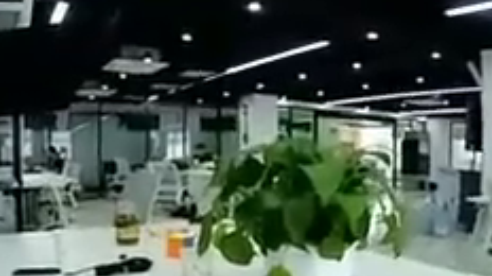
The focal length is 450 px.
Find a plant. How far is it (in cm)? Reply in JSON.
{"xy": [295, 194], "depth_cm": 67.3}
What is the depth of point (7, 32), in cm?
167.2
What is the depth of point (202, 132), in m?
4.96
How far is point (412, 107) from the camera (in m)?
4.75
